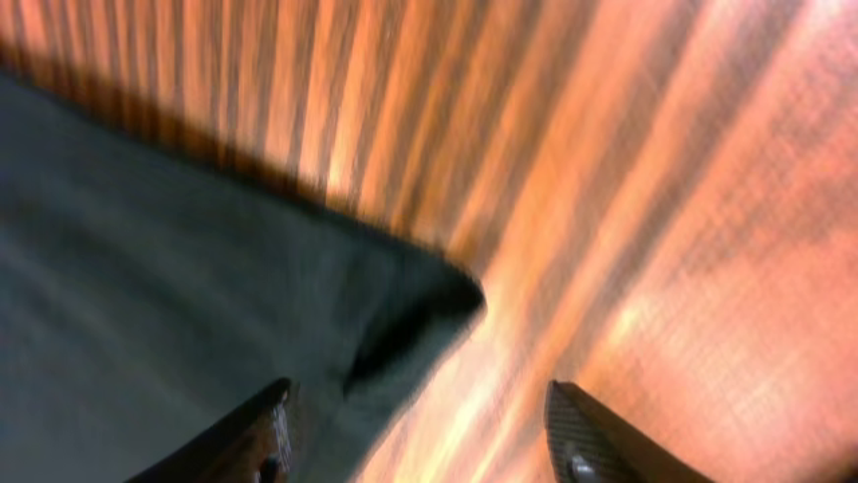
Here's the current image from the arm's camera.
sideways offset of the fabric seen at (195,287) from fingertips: 6 centimeters to the left
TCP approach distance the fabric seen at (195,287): 3 centimeters
